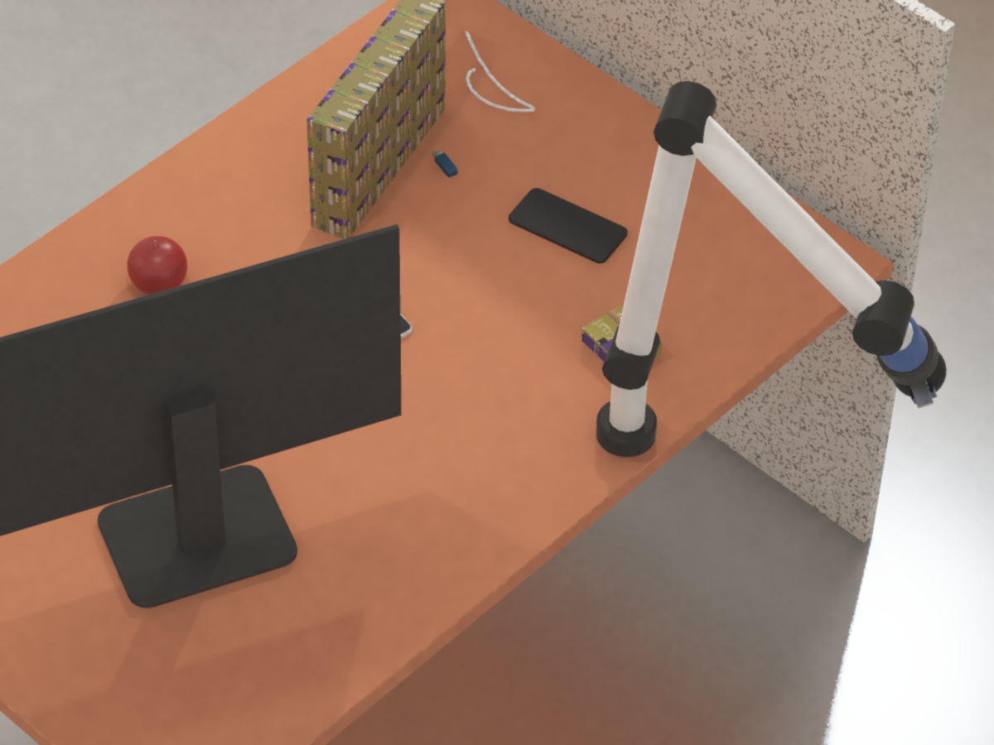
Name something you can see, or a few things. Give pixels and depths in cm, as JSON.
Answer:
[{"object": "monitor", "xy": [198, 409], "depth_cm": 393.5}]

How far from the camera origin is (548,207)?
14.885 ft

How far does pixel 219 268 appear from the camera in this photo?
446.4cm

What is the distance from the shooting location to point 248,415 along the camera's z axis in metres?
4.021

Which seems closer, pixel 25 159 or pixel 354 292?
pixel 354 292

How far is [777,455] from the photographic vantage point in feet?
16.416

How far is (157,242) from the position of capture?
172.98 inches

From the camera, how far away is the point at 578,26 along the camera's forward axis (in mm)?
4749

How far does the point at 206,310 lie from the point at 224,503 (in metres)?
0.406

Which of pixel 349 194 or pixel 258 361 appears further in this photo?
pixel 349 194

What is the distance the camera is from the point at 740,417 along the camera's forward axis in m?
5.017

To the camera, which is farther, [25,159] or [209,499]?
[25,159]

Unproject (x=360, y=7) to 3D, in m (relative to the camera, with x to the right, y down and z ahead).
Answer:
(-0.235, -0.628, 5.722)

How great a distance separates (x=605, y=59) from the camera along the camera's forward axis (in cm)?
474.6

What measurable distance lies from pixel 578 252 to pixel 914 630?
0.826 metres

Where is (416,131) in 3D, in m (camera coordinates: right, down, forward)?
(-0.112, -0.334, 4.594)

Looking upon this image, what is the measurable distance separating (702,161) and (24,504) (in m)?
0.911

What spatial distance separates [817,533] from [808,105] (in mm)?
790
